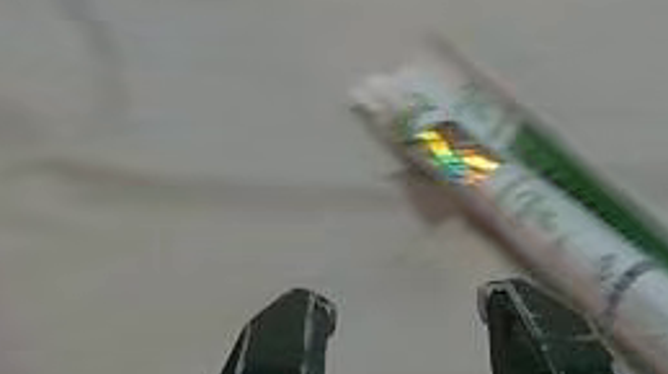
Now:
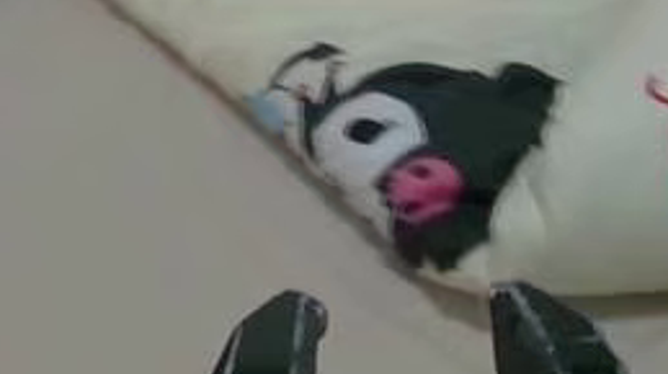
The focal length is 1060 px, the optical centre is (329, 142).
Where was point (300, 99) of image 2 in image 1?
out of view
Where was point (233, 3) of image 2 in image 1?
out of view
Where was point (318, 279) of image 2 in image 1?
out of view
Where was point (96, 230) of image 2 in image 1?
out of view
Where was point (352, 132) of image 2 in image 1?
out of view
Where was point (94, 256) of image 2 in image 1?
out of view
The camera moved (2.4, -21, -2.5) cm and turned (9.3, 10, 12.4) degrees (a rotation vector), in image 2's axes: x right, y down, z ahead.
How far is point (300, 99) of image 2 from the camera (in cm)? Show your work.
In image 1: out of view, so can't triangulate
Estimated depth: about 66.1 cm
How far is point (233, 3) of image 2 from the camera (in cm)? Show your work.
In image 1: out of view, so can't triangulate
Estimated depth: about 76.5 cm
